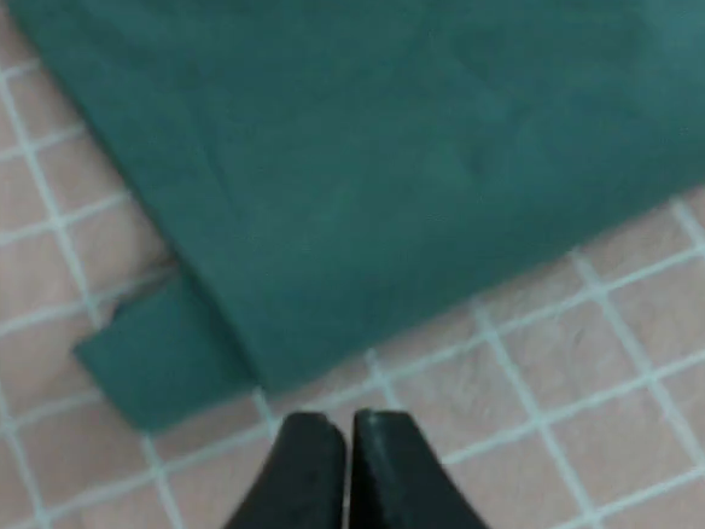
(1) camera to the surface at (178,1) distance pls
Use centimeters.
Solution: 48.3
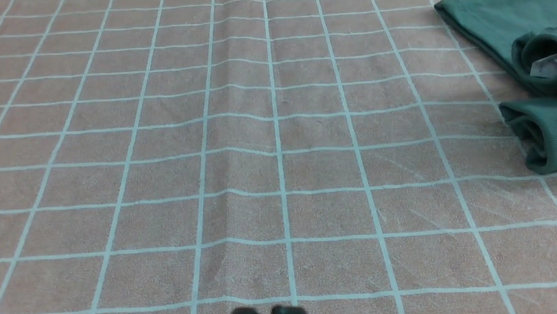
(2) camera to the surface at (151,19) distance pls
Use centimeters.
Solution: 55.7
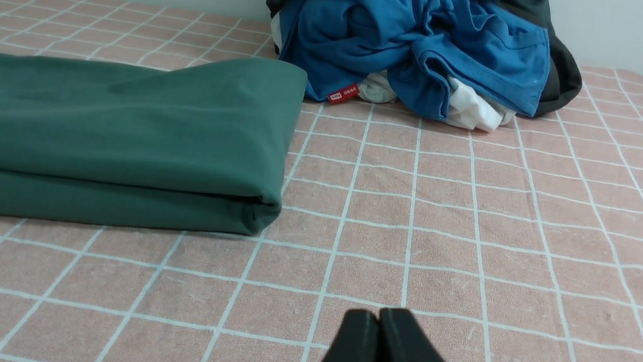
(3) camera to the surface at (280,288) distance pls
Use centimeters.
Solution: 33.7
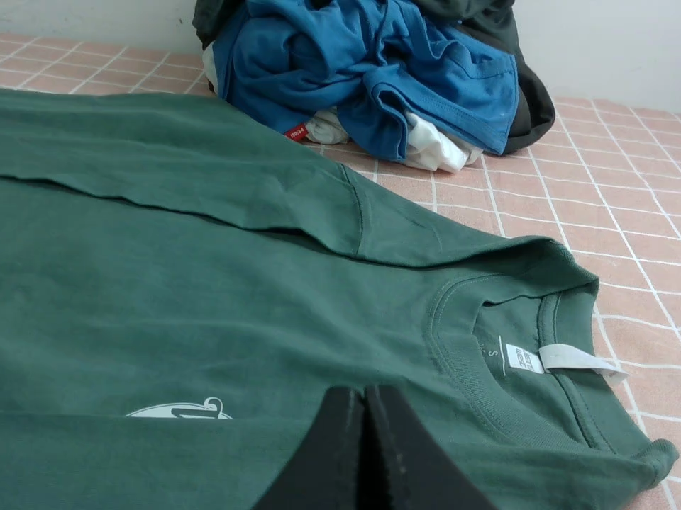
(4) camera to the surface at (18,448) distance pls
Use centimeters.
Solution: 27.9
